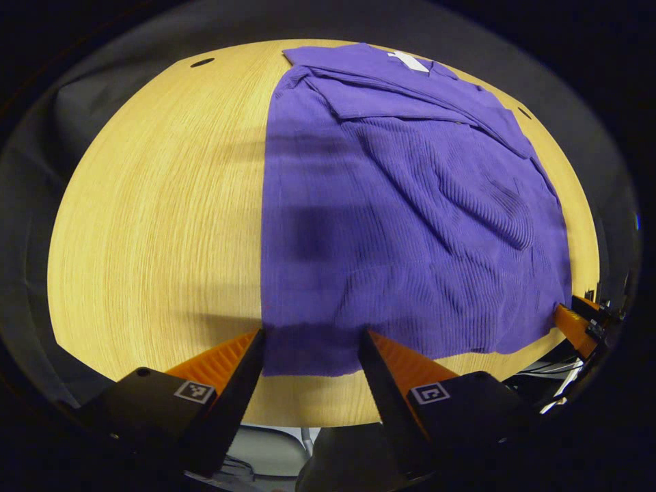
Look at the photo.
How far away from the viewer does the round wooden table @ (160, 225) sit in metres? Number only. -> 0.160
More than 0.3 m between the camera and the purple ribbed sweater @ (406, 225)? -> No
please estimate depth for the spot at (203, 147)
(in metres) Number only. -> 0.183
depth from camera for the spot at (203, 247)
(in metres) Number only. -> 0.159
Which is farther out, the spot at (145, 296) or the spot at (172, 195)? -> spot at (172, 195)
